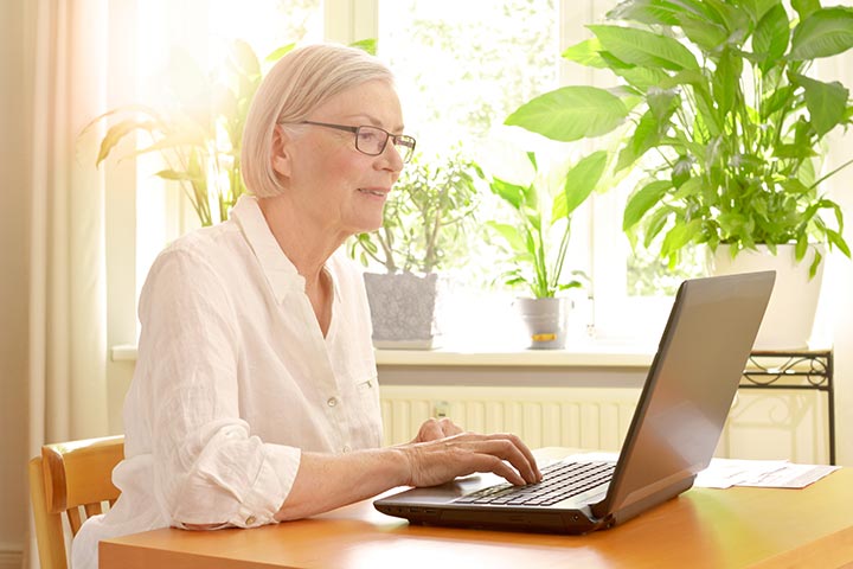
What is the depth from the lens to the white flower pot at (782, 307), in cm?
275.4
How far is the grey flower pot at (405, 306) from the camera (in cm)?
335.7
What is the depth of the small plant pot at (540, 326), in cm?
333.0
